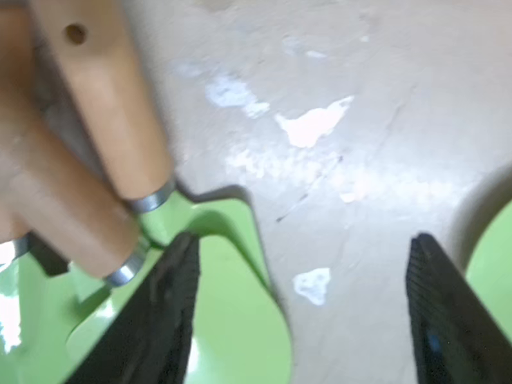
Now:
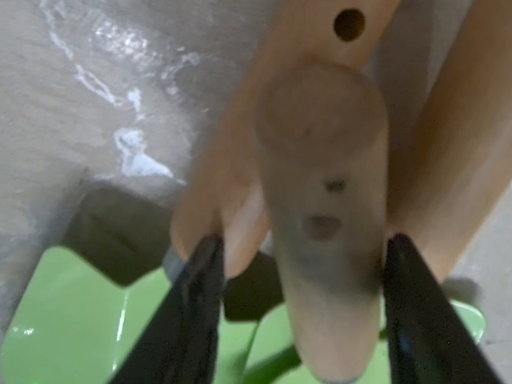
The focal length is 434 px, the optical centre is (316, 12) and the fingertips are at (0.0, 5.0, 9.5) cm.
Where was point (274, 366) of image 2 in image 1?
[100, 296]
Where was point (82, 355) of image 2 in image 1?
out of view
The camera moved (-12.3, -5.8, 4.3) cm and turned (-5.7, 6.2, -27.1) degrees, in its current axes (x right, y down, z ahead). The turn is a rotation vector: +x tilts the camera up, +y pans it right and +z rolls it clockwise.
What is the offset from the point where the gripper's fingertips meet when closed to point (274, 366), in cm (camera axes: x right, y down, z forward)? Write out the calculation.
Match in image 1: (100, 296)
Lens distortion: small
With the camera's turn undone = (100, 296) rotated by (5.7, -6.2, 27.1) degrees = (-51, 117)
Shift in x = -51 - 274 = -325 px
Pixels from centre = -51 - 316 = -367 px
Depth = (focal length * move right - pixels from centre * move ahead) / shift = (434 * (-12.3) - (-367) * 4.3) / (-325) = (-5338.2 - (-1578.1)) / (-325) = -3760.1 / (-325) = 11.6 cm
Right of the camera: about -1.1 cm
Down from the camera: about 8.9 cm
Offset = (right, down, depth) - fingertips = (-1.1, 8.9, 11.6) - (0.0, 5.0, 9.5) = (-1.1, 3.9, 2.1) cm
Between the fingers? no
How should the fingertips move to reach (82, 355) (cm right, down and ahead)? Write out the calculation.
Match in image 1: out of view, so can't triangulate
Depth by eye: about 11.7 cm
Right of the camera: about -6.3 cm
Down from the camera: about 8.7 cm
Offset = (right, down, depth) - fingertips = (-6.3, 8.7, 11.7) - (0.0, 5.0, 9.5) = (-6.3, 3.7, 2.2) cm
Between the fingers? no
